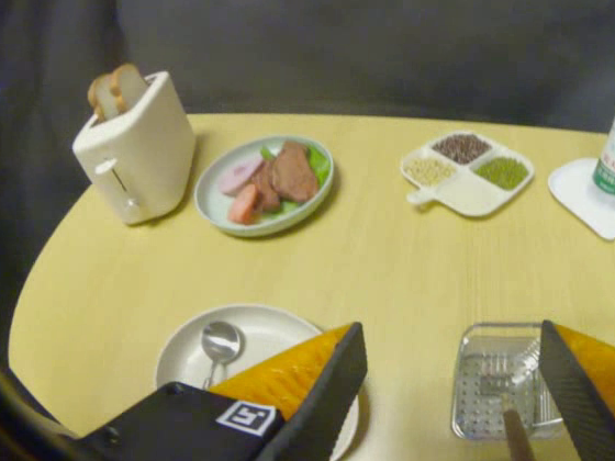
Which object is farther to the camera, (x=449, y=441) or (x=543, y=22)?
(x=543, y=22)

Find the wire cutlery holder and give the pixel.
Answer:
[483,351]

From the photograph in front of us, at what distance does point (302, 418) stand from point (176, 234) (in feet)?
1.54

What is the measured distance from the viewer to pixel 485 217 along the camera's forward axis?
0.40m

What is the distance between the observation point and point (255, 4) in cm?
56.5

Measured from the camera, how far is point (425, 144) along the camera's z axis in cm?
52.2

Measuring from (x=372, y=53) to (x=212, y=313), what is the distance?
1.769 feet

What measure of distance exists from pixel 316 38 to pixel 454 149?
1.180 ft

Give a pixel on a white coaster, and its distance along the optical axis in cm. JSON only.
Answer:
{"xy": [596, 203], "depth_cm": 34.4}

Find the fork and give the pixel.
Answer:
(518, 439)

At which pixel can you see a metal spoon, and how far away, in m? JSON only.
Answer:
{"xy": [221, 343], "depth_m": 0.358}

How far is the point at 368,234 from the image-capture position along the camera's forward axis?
0.43 m

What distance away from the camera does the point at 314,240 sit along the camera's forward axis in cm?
44.4

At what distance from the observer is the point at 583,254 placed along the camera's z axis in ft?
1.04

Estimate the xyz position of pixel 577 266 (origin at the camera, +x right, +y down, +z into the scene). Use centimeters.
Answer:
(28.4, 5.4, 31.0)

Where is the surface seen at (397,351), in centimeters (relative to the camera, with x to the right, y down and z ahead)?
(7.5, 13.4, 32.1)

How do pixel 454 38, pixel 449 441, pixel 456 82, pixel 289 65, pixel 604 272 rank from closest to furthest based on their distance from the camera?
1. pixel 449 441
2. pixel 604 272
3. pixel 454 38
4. pixel 456 82
5. pixel 289 65

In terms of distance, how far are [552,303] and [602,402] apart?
287 millimetres

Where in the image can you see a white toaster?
(137,148)

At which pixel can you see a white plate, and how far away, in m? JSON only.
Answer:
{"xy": [269, 329], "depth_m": 0.360}

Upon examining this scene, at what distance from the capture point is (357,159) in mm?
534

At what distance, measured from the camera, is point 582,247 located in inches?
12.64

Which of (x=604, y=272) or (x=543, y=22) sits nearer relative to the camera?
(x=604, y=272)
